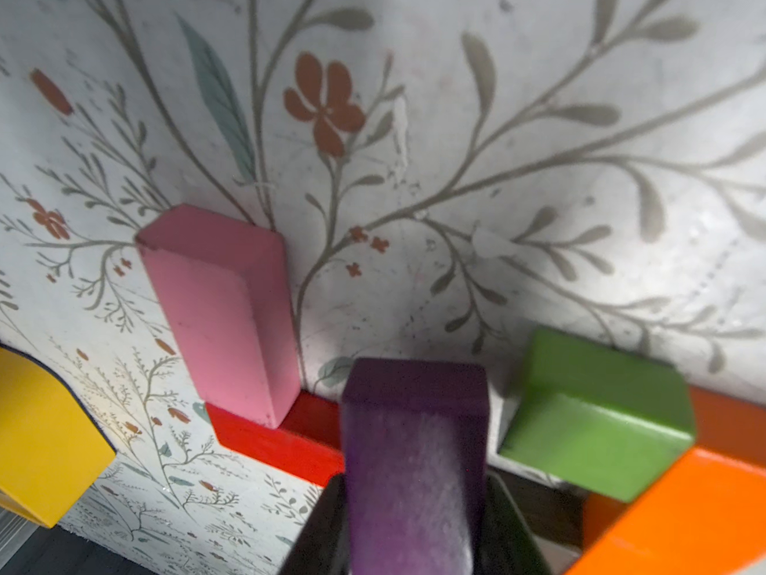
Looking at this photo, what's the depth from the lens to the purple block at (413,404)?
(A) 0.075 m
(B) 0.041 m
(A) 0.075 m
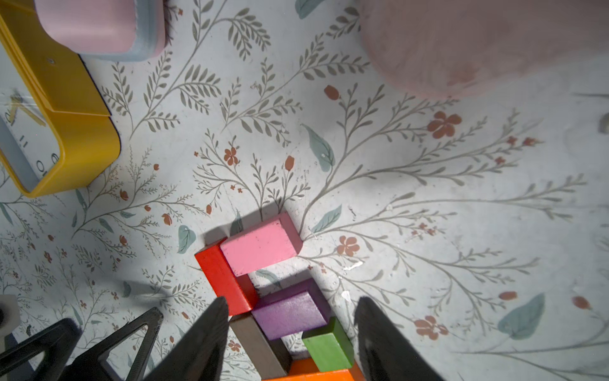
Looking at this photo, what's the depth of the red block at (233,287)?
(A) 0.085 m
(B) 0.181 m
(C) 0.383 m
(B) 0.181 m
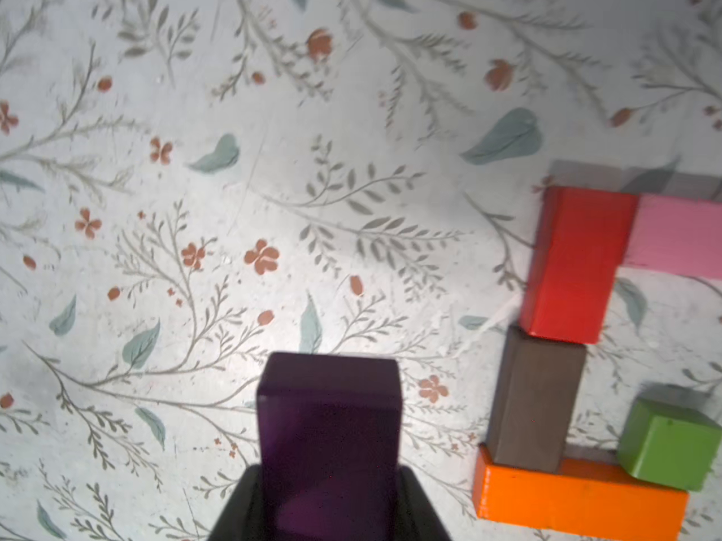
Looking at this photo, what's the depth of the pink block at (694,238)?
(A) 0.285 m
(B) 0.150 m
(B) 0.150 m
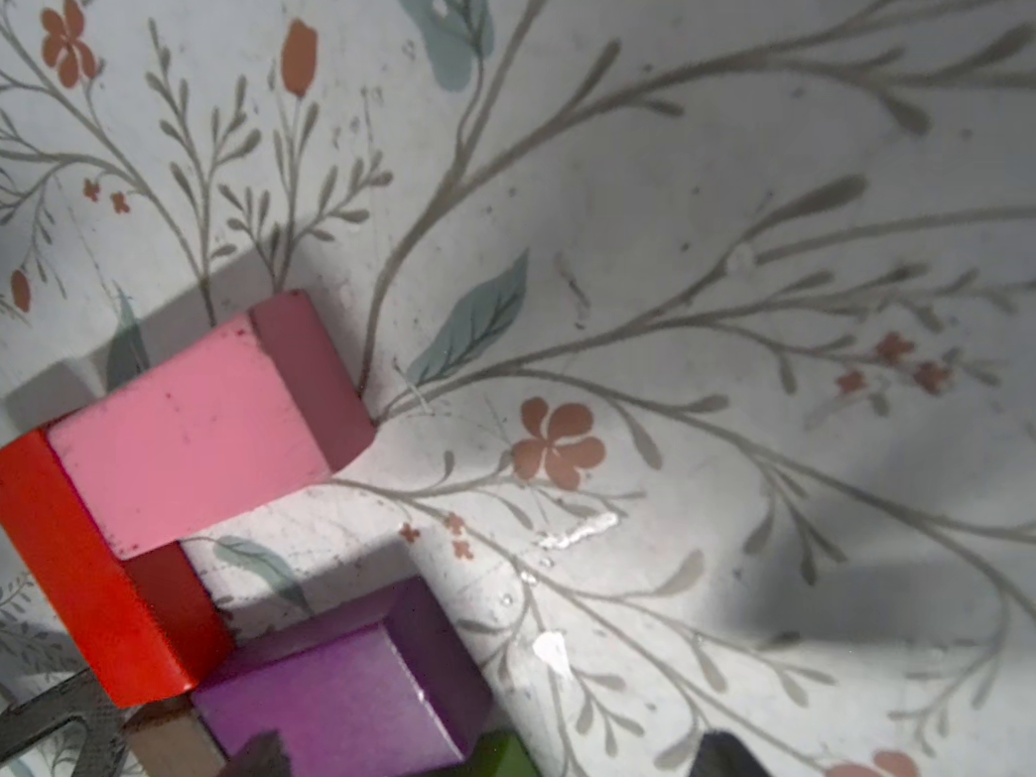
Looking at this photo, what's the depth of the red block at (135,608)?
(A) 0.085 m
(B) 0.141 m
(B) 0.141 m
